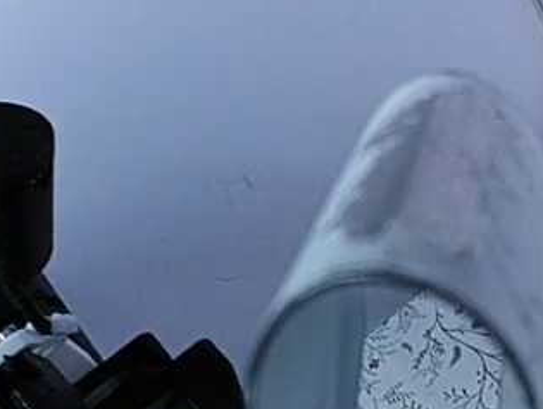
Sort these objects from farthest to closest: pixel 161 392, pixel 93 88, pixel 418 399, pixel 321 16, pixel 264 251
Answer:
pixel 264 251 > pixel 321 16 > pixel 93 88 > pixel 418 399 > pixel 161 392

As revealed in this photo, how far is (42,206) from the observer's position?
218 mm

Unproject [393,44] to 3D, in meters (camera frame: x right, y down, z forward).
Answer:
(0.136, -0.183, 0.641)

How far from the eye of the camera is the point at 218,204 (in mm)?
635

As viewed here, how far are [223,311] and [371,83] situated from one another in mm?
307

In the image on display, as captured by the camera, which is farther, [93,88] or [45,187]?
[93,88]

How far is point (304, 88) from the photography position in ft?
2.065

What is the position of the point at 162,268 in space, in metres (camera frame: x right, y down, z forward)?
(-0.119, 0.069, 0.635)

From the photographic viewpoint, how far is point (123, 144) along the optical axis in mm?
598

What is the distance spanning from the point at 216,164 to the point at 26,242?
413 mm

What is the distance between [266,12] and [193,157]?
17.2 cm

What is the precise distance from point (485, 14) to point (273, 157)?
0.313 meters

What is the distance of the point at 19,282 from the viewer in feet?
0.741

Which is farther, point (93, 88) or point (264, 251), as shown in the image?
point (264, 251)

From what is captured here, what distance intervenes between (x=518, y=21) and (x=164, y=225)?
49.1cm

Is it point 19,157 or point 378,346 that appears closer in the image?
point 19,157

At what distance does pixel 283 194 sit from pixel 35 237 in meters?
0.442

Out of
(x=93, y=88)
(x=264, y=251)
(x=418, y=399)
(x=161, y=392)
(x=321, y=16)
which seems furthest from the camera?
(x=264, y=251)

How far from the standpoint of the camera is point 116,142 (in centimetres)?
59.6

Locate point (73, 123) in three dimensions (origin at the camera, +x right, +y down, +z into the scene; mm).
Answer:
(-203, -86, 580)

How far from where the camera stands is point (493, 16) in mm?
661

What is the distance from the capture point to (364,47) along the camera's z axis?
635 mm

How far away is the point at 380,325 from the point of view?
630 mm
